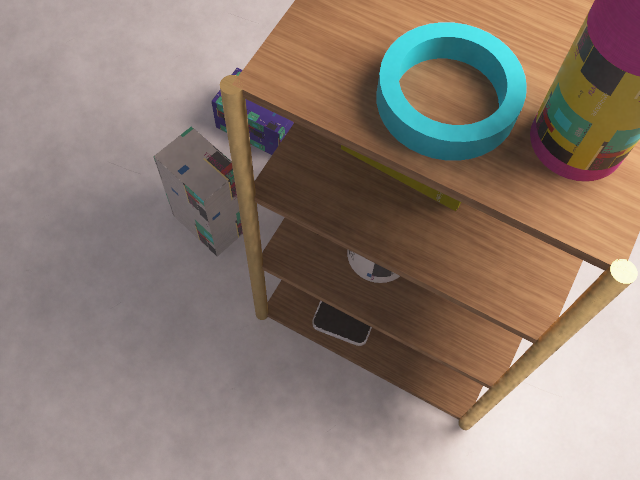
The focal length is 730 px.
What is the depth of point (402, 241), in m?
0.66
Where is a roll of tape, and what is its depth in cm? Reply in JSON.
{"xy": [465, 51], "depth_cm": 53.5}
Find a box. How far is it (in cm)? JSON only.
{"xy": [201, 189], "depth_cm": 87.6}
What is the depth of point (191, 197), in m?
0.90
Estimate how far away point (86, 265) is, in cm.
100.5
